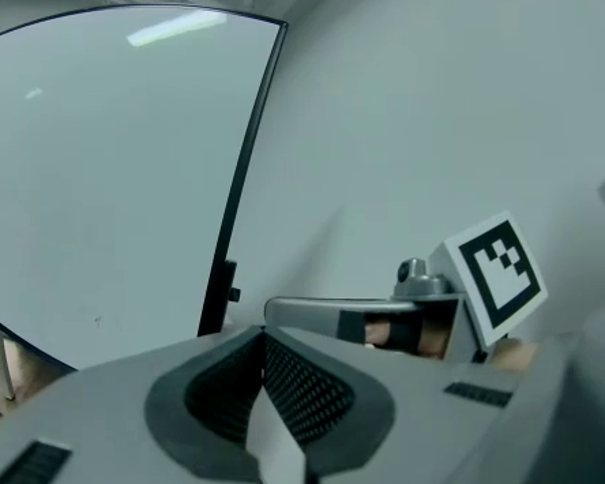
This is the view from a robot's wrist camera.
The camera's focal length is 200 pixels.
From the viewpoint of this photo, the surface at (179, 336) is 30.6 centimeters away.
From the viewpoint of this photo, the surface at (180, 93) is 28.1 centimeters away.
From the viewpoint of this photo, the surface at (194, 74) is 28.6 centimeters away.
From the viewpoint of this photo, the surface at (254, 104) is 32.8 centimeters away.
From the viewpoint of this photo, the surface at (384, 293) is 62.1 centimeters away.
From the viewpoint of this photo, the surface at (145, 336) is 28.6 centimeters away.
